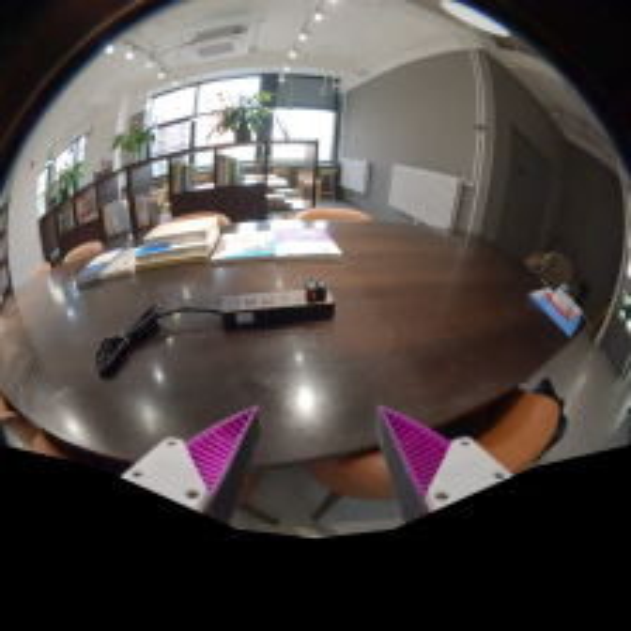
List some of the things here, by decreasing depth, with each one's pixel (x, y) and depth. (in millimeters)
white radiator: [353, 173], 4754 mm
white radiator: [432, 198], 2613 mm
orange chair: [356, 215], 1192 mm
stack of books: [184, 240], 679 mm
power strip: [291, 305], 462 mm
coiled black cable: [111, 353], 340 mm

